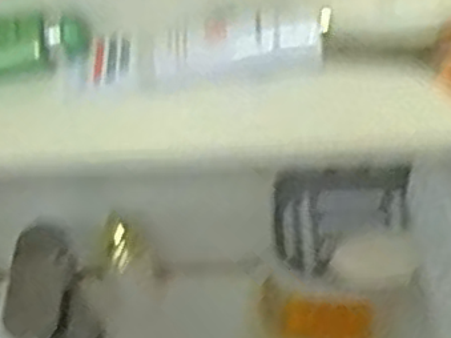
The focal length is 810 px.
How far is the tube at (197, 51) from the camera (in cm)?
48.8
